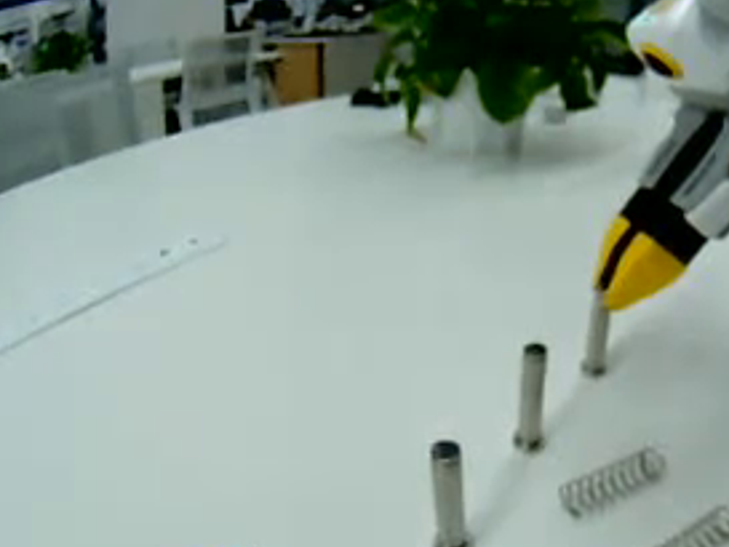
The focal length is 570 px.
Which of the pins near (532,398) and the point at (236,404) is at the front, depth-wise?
The pins near (532,398) are the nearer one.
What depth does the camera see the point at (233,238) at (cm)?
Around 57cm.
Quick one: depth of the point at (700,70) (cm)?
That's 23cm.
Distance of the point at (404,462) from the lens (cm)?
Looks like 28cm.
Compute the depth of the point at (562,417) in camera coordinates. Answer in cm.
That's 29cm.
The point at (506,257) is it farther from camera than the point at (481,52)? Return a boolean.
False
